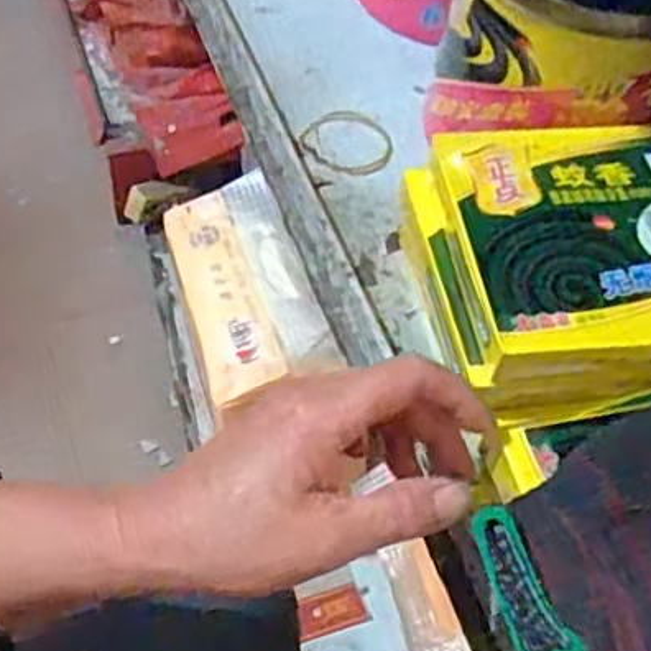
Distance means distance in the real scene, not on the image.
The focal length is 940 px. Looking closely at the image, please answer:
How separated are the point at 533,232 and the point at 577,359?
68 millimetres

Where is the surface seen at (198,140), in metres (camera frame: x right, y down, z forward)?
(-0.141, -0.205, 1.021)

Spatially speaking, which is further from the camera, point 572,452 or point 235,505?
point 572,452

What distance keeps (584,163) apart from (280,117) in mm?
200

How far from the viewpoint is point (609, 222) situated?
0.469m

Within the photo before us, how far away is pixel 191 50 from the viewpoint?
0.998 meters

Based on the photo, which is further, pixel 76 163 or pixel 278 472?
pixel 76 163

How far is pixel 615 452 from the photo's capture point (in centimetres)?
38.5

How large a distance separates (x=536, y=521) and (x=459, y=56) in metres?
0.277

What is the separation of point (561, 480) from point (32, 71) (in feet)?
3.091

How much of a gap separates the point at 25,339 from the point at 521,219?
2.321ft

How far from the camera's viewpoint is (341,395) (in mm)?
359

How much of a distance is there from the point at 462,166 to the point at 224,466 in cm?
22.3

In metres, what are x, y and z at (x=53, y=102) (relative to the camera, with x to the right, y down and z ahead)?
(-0.330, -0.270, 1.105)

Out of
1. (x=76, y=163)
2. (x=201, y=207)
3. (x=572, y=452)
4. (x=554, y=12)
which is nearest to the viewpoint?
(x=572, y=452)

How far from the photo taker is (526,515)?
0.371m

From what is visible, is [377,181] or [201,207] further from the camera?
[201,207]

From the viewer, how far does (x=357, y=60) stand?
0.628 metres

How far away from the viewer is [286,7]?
2.167 feet

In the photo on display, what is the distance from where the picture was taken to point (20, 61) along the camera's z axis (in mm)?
1120

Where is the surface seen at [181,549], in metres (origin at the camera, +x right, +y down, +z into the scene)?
(-0.052, 0.080, 0.338)

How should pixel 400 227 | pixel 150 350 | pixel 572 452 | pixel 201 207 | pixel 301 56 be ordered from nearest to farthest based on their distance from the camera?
pixel 572 452 → pixel 400 227 → pixel 301 56 → pixel 201 207 → pixel 150 350

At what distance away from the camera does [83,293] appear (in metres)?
1.048
